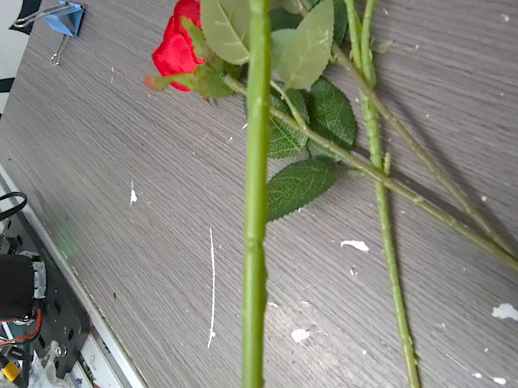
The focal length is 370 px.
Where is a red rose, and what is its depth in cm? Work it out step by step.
Pixel: (177, 59)
Endpoints: (174, 8), (179, 73)
Apparent span = √((179 − 174)² + (73 − 8)²) = 65 px
Actual span ≈ 4.2 cm
Distance = focal length × actual span / apparent span = 370 × 4.2 / 65 = 23.9 cm
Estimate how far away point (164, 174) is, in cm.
31.1
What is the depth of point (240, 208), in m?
0.261
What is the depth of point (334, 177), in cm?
20.4
